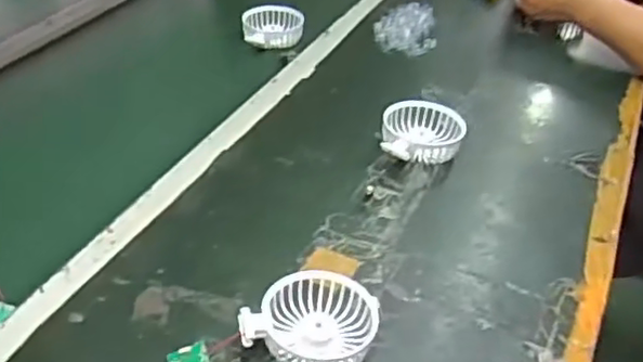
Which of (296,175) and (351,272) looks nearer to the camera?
(351,272)

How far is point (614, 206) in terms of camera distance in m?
0.726

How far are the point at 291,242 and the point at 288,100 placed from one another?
0.251 metres

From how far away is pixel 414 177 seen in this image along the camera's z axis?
0.738m

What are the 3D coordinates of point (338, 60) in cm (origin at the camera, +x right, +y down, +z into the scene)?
(2.1, -16.0, 92.9)

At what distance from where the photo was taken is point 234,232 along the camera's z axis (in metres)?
0.633

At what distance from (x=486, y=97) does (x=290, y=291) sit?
44.5 centimetres

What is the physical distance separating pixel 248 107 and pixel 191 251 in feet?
0.876

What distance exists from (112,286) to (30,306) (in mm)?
69

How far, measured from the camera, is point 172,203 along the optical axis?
2.203ft

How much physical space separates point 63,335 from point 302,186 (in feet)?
0.900

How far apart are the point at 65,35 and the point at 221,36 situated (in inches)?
9.84

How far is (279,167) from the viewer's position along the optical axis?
28.17 inches

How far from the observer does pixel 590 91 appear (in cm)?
89.6

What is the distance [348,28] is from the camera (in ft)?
3.298

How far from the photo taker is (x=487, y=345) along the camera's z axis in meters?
0.566

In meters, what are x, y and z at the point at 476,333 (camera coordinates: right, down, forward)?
(0.128, 0.127, 0.575)

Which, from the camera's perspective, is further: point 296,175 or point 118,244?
point 296,175

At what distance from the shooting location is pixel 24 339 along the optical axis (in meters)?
0.528

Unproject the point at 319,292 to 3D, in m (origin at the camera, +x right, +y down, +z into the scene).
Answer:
(-0.002, 0.092, 0.565)
